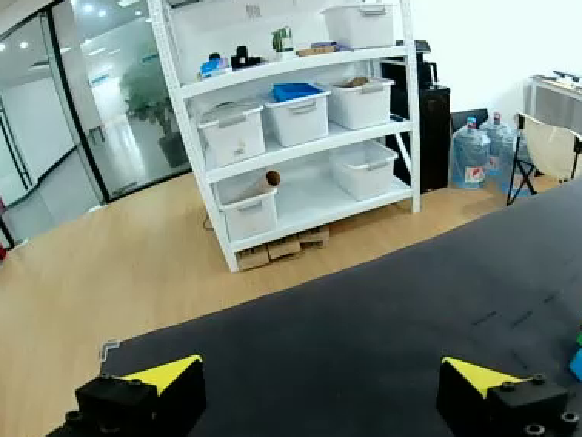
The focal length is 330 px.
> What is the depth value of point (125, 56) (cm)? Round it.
It's 233 cm away.
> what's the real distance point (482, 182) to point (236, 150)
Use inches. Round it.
It comes to 64 in.
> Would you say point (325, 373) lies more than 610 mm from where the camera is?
no
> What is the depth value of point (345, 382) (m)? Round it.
Point (345, 382) sits about 0.33 m away.
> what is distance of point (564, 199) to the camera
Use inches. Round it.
21 in from the camera.
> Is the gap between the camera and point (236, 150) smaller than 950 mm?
no
